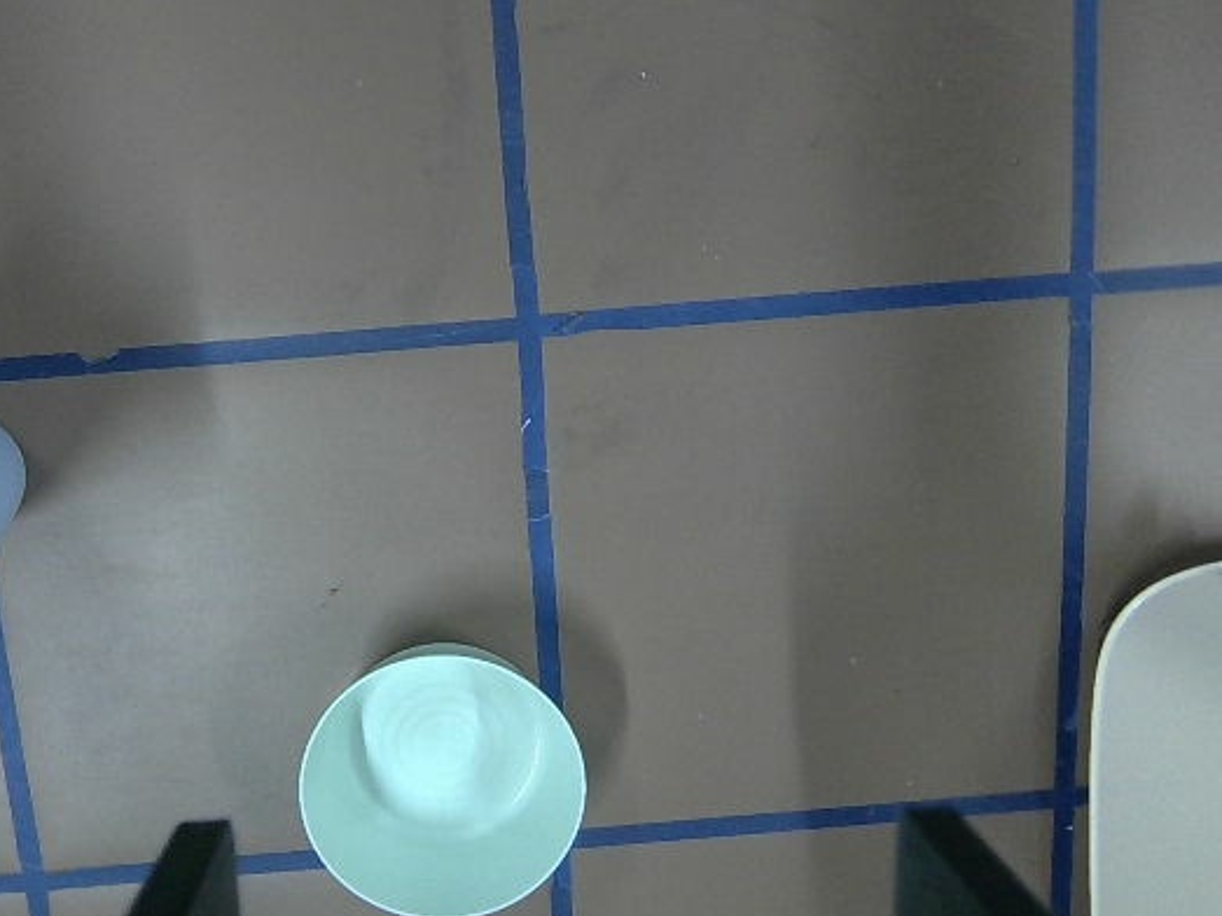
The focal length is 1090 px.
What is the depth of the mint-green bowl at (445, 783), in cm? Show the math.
Real size ≈ 11.7 cm
Opposite edges: (344, 691), (540, 887)
Size in the image = √((540 - 344)² + (887 - 691)²) = 277 px
Depth = focal length · real size / size in the image = 1090 · 11.7 / 277 = 46.0 cm
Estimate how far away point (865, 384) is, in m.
0.465
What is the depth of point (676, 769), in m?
0.497
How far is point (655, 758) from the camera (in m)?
0.496
